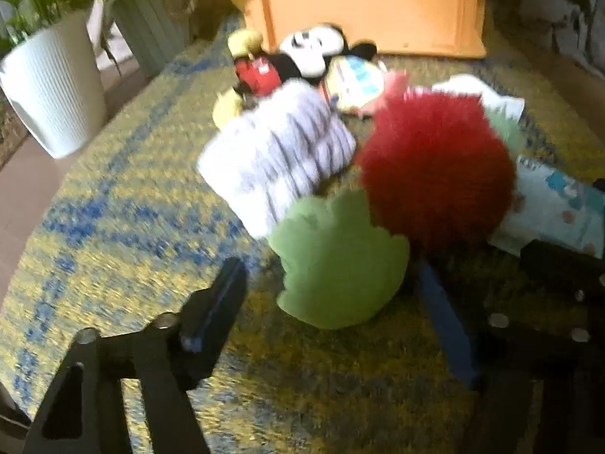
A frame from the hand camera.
<question>Sliding the red pom-pom at (435, 167) toward the green plush at (341, 265)? Push it left or right, as the camera sees it?</question>
<answer>Left.</answer>
<question>Before grasping, the arm should get the yellow-blue plaid cloth at (105, 242) into the image centre. Should the camera yaw right or left?</question>
<answer>Left.</answer>
<question>Moving the red pom-pom at (435, 167) which way, left or right, would make it more off-centre in the picture?</question>
<answer>Right.</answer>
<question>Making a collage where they overlap and the real depth order is kept, which of the red pom-pom at (435, 167) or the mouse doll at (297, 59) goes behind?</question>
<answer>The mouse doll.</answer>
